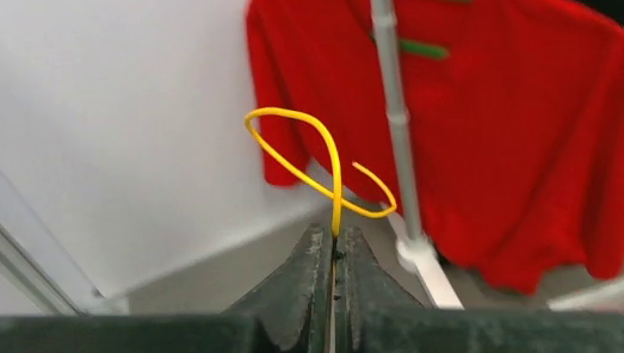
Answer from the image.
The camera sees the surface at x=260, y=84 at a depth of 65.3 cm.
The camera sees the surface at x=409, y=284 at a depth of 69.3 cm.
The camera sees the surface at x=570, y=220 at a depth of 49.7 cm.
The camera sees the surface at x=320, y=284 at a depth of 9.5 cm.
The camera sees the surface at x=36, y=203 at a depth of 67.3 cm.
The camera sees the surface at x=266, y=0 at a depth of 57.2 cm.
